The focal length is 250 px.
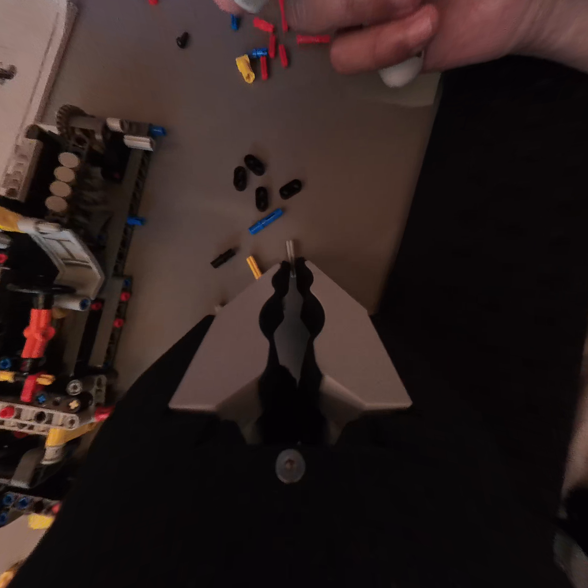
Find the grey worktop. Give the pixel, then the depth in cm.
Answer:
(334,133), 16.5 cm

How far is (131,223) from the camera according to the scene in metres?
0.154

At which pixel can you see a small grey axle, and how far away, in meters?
[290, 251], 0.151 meters

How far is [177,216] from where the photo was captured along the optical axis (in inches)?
6.33

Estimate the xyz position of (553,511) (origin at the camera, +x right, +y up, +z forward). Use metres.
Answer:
(0.118, -0.099, 0.112)

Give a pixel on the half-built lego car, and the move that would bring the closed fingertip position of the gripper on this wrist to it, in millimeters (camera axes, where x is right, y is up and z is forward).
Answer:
(60, 286), offset (-116, -11, -30)

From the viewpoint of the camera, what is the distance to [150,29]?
0.180 meters

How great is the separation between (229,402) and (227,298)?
0.310ft

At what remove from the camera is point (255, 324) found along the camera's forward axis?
91mm

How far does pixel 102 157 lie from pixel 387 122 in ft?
0.599

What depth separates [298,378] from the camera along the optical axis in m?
0.144

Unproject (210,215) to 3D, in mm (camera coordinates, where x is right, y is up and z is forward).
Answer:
(-54, 51, 160)

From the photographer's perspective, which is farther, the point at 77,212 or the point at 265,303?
the point at 77,212

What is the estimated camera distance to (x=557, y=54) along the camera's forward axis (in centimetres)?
13.3

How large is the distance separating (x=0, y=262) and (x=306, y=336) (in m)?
0.152

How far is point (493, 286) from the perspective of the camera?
128 mm

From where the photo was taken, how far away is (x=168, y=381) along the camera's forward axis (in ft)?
0.232

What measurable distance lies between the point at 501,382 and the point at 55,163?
10.02 inches

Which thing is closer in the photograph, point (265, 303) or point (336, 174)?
point (265, 303)
